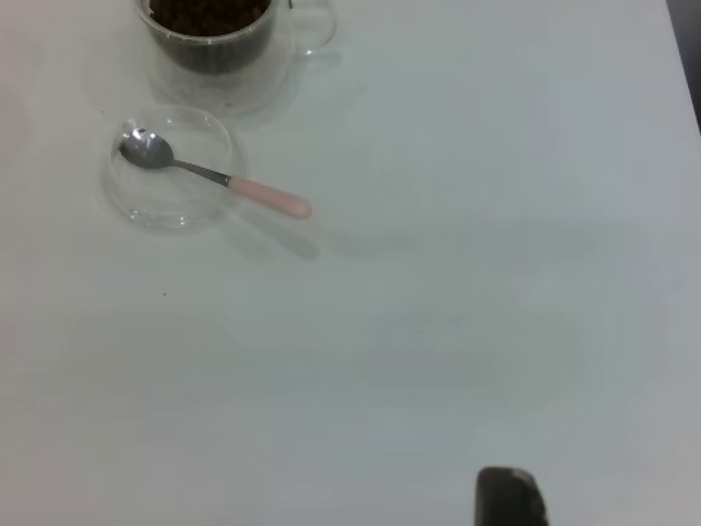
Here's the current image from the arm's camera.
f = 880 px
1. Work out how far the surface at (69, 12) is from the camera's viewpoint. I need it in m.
Approximately 0.610 m.
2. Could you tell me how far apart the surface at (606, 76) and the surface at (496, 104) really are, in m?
Approximately 0.079 m.
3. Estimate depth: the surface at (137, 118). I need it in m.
Approximately 0.567 m.
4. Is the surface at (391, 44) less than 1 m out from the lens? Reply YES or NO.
YES.
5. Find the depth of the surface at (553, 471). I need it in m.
Approximately 0.461 m.
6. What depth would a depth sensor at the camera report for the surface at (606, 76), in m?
Approximately 0.593 m.
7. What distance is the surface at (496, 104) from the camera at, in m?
Approximately 0.580 m.
